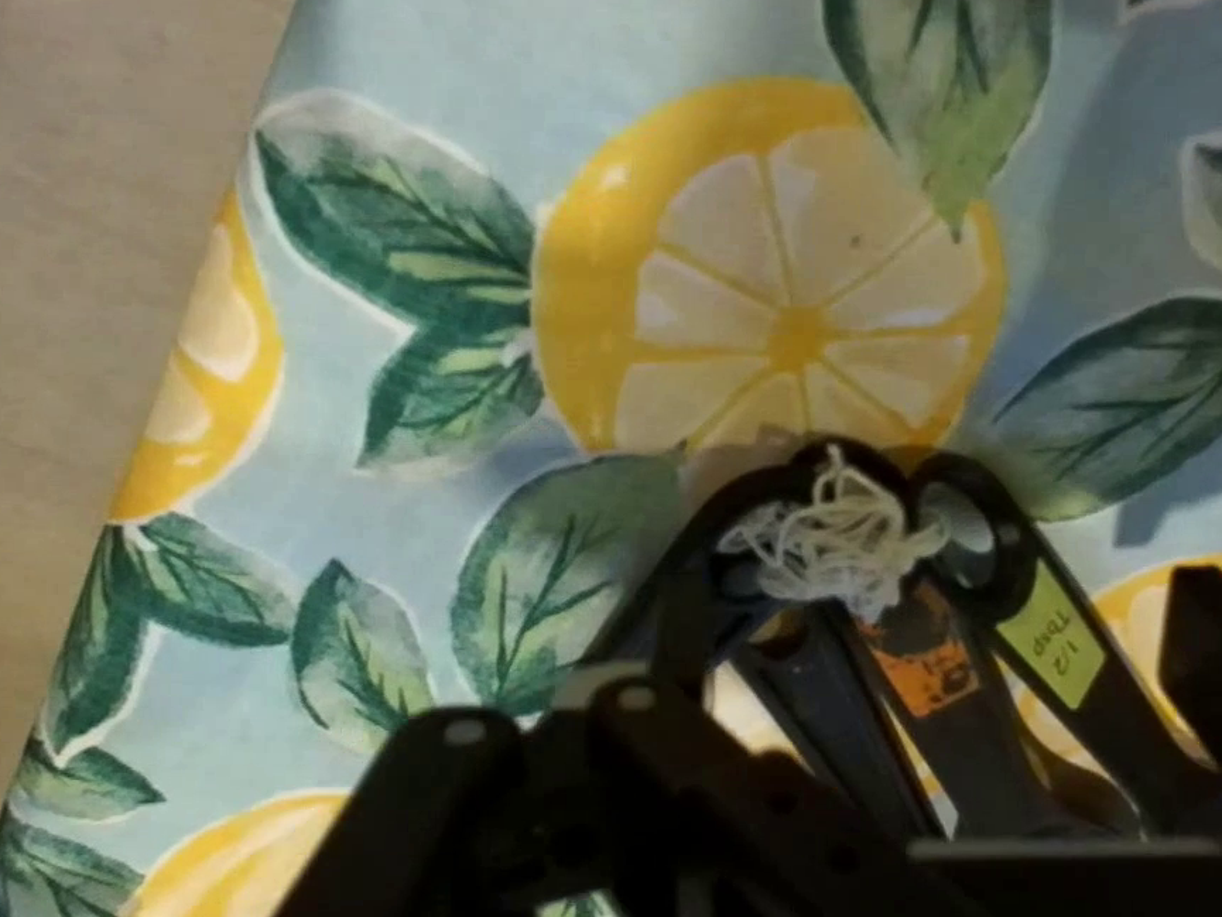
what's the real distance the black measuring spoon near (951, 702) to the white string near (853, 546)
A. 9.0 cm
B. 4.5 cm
B
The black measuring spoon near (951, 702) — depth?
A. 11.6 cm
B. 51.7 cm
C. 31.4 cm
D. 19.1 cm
D
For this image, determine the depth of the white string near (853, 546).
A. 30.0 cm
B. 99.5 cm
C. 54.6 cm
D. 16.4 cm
D
